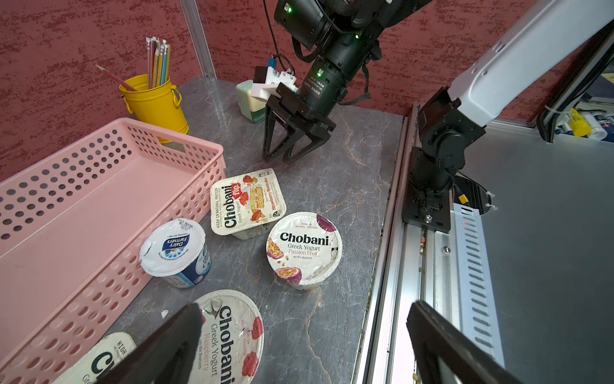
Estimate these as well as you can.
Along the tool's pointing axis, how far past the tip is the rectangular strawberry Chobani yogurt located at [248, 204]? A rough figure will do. around 23 cm
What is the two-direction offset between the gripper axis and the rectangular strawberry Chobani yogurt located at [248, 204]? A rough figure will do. left by 9 cm, then down by 8 cm
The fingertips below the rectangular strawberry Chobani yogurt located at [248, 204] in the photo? yes
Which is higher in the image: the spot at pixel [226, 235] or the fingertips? the spot at pixel [226, 235]
